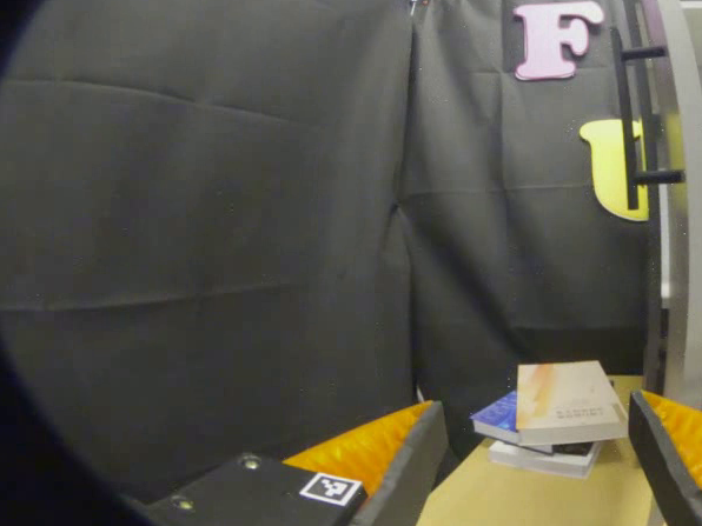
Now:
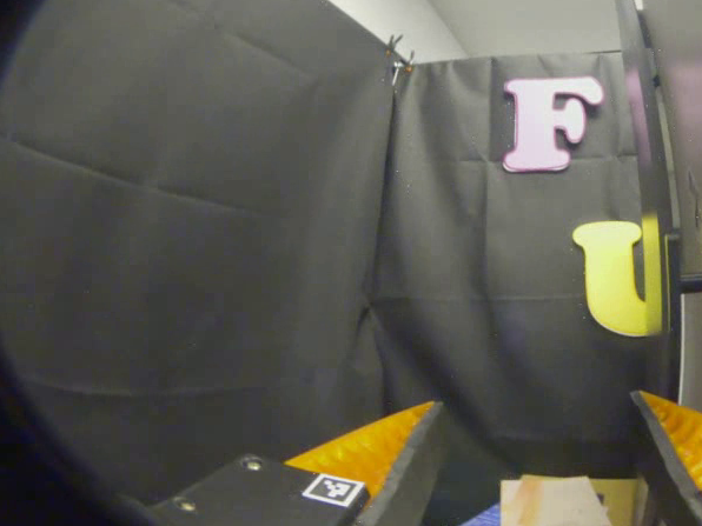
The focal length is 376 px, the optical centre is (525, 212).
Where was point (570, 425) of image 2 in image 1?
[581, 309]
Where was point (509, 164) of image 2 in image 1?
[521, 74]
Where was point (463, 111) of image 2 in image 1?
[477, 32]
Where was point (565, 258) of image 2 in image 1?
[574, 150]
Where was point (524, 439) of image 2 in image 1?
[538, 328]
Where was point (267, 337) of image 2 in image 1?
[307, 230]
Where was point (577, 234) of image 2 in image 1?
[584, 131]
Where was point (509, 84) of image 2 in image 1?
[518, 8]
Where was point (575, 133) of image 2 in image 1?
[579, 47]
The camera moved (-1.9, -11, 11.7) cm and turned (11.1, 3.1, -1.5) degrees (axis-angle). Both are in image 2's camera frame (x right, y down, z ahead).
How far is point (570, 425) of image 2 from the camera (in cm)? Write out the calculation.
Same point in image 1: (581, 309)
Lens distortion: too large to triangulate
Depth ≈ 77.0 cm
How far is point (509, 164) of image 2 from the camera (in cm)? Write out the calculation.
Same point in image 1: (521, 74)
Lens distortion: too large to triangulate
Depth ≈ 103.8 cm
